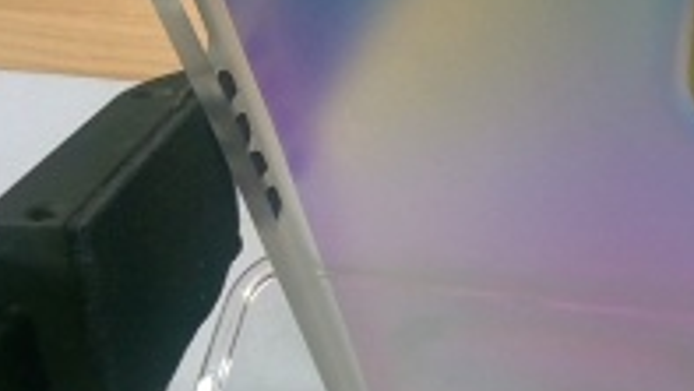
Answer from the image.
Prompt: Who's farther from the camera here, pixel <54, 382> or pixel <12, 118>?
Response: pixel <12, 118>

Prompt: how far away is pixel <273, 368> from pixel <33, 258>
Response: roughly 12.7 cm

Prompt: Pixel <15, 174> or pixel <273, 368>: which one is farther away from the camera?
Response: pixel <15, 174>

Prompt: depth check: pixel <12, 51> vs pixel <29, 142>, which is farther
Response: pixel <12, 51>

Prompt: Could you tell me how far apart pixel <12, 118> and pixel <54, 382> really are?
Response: roughly 20.2 cm

